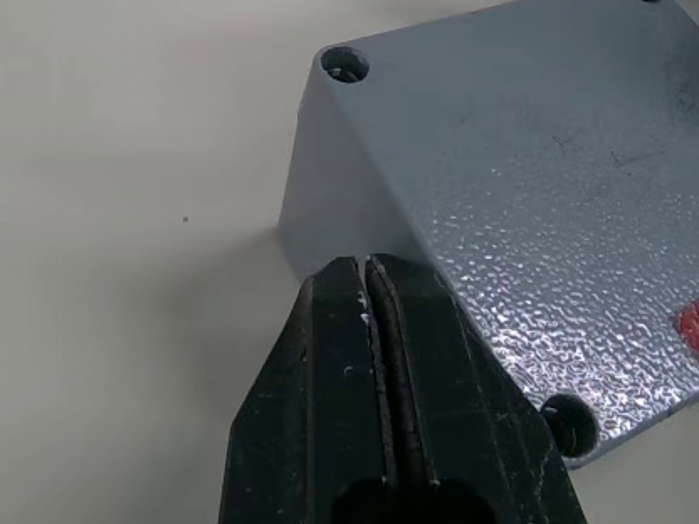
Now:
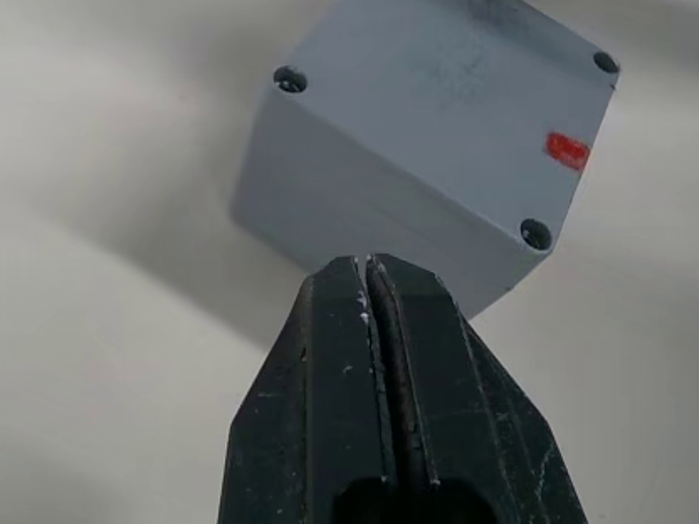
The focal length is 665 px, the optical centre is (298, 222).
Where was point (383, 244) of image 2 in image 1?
hidden
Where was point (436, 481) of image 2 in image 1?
on the gripper
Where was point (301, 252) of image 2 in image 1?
hidden
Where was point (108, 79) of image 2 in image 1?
[74, 220]
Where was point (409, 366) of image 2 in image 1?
on the gripper
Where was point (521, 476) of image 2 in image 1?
on the gripper
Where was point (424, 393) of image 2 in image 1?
on the gripper
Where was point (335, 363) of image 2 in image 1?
on the gripper
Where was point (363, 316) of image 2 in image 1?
on the gripper
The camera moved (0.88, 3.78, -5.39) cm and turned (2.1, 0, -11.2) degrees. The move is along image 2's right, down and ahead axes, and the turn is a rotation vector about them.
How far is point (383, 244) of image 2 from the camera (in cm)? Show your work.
Same point in image 1: hidden, so can't triangulate
Depth by eye ≈ 15.8 cm
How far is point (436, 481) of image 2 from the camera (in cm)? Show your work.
Same point in image 1: it moves with the camera, so can't triangulate
Depth by eye ≈ 5.6 cm
